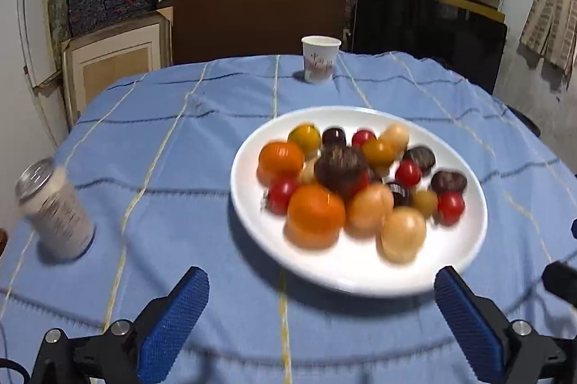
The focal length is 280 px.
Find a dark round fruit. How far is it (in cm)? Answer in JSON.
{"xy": [421, 155], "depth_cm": 30.1}
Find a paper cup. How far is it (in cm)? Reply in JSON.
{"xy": [318, 49], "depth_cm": 44.0}
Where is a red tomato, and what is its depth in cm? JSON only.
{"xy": [451, 203], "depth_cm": 24.9}
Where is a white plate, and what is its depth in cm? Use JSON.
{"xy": [353, 267], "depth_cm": 21.7}
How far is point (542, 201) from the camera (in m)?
0.30
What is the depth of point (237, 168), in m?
0.25
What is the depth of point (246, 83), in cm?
47.2
